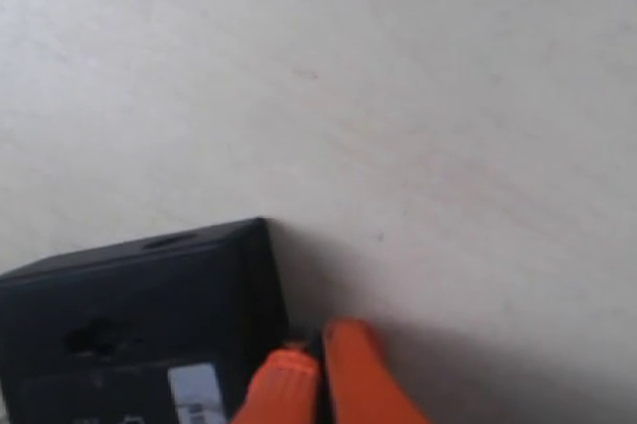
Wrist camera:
How far apart are the jaw tips and the label @ (198, 397) in metres? Leave out the unit. Answer: 0.026
